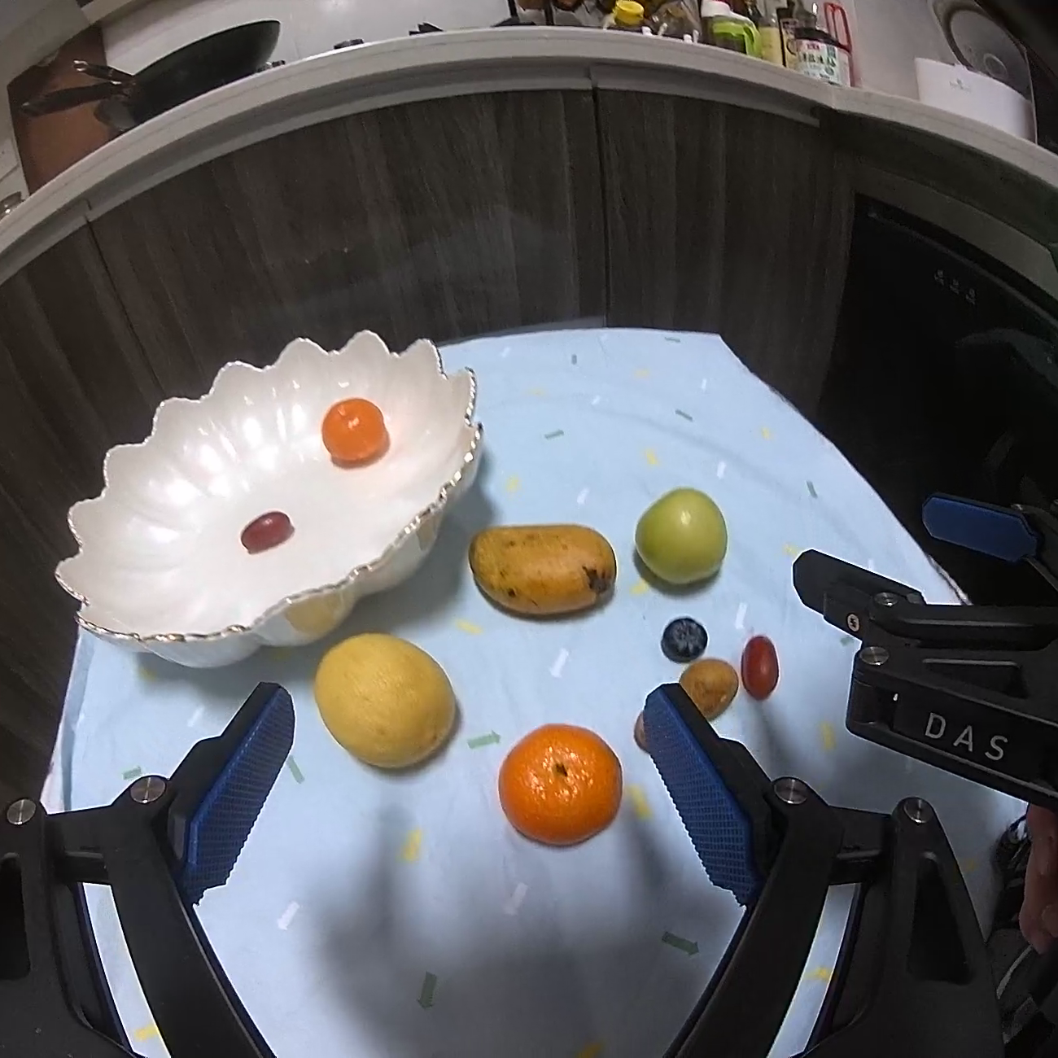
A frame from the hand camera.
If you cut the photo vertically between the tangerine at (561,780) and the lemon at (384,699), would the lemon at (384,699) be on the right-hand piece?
No.
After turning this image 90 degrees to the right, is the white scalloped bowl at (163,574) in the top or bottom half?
Top.
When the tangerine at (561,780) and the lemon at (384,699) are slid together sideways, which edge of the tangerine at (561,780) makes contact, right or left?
Left.
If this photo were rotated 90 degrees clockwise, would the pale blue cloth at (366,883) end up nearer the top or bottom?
Top.
